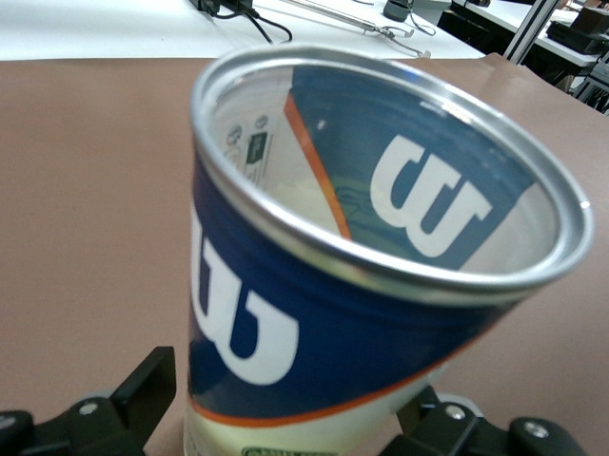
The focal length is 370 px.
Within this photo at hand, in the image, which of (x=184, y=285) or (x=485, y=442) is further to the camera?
(x=184, y=285)

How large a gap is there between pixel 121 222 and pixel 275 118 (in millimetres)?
236

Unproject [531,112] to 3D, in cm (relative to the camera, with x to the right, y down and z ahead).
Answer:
(45.1, -24.1, 73.7)

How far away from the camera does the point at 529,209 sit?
0.099 metres

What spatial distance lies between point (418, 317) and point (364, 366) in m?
0.017

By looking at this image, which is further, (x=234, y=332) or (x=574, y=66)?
(x=574, y=66)

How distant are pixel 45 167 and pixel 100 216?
7.8 cm

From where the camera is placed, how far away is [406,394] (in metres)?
0.094

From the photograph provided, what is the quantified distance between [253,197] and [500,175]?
0.264 ft

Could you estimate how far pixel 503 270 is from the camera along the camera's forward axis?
0.321 ft

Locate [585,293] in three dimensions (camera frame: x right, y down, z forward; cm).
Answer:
(29.3, 6.4, 38.5)

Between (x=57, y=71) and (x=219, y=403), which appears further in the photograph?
(x=57, y=71)

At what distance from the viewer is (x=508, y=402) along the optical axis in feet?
0.899

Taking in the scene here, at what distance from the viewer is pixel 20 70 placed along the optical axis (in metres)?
0.412

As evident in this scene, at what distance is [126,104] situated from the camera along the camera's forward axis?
0.417 metres

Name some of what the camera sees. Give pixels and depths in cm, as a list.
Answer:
- can (362, 285): 6.4 cm

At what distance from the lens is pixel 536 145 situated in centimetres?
10.3

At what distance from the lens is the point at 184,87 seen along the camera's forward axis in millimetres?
473
